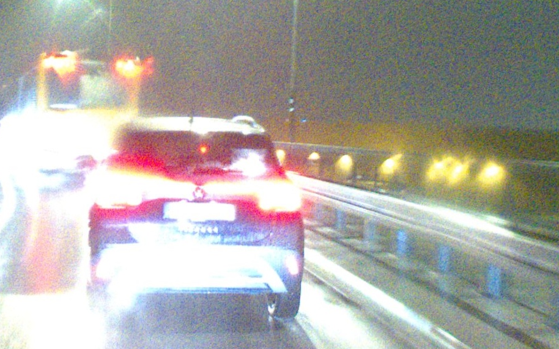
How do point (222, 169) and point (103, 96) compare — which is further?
point (103, 96)

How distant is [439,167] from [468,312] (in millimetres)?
9875

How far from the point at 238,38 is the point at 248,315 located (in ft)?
6.02

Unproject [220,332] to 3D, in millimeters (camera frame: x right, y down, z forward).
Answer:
(-415, 1045, 6913)

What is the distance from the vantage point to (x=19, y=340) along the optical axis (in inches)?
271

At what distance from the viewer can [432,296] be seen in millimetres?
8701

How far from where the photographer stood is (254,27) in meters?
6.92

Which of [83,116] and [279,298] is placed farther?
[83,116]

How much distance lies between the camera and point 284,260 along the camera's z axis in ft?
22.7

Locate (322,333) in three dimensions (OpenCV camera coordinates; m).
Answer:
(0.29, 1.05, 6.98)

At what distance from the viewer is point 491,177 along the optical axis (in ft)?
51.6

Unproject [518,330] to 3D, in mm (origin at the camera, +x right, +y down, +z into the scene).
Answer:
(1714, 1065, 7367)

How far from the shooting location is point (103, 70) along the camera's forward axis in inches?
909

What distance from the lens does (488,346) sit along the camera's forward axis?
269 inches

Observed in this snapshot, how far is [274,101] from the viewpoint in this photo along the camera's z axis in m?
7.01

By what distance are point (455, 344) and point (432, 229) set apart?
93.9 inches

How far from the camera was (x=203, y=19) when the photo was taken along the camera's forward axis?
6760 mm

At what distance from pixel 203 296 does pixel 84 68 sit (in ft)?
55.7

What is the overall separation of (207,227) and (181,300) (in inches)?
19.9

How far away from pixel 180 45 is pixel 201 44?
20 centimetres

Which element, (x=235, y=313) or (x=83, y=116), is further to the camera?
(x=83, y=116)
